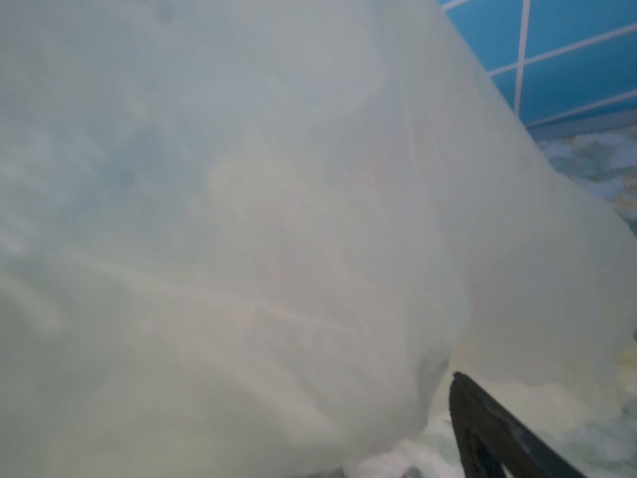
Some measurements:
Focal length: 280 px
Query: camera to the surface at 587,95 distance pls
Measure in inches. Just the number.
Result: 12.3
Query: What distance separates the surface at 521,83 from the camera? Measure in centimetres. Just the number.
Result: 32.6
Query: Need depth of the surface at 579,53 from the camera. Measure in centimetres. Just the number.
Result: 28.4
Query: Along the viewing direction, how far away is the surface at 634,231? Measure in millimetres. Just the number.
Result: 247
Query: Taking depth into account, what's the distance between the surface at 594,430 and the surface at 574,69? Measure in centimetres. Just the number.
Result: 31.7
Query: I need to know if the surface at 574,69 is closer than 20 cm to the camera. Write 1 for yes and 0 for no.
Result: 0
